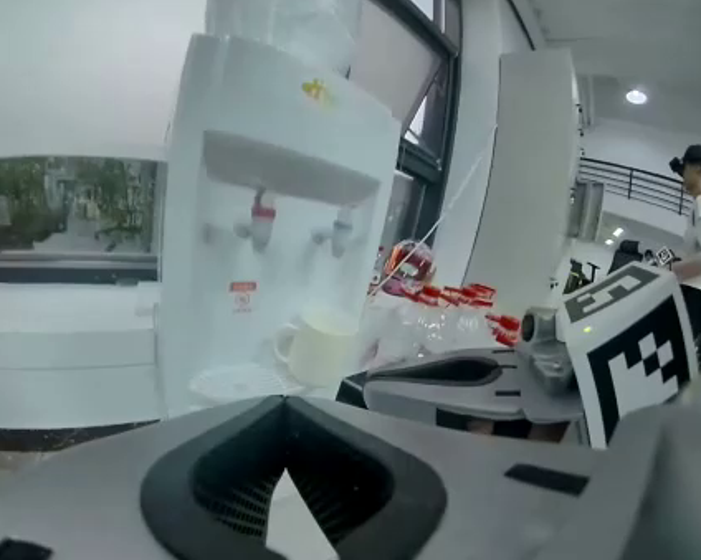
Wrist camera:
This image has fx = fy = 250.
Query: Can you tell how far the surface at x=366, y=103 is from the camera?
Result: 11.3 in
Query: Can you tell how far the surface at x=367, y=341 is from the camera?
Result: 39.0 in
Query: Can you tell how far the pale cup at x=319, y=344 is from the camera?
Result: 12.2 in
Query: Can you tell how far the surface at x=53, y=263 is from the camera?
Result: 16.2 in
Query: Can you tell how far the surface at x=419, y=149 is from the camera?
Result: 51.2 in
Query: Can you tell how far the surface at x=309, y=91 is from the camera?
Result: 9.1 in
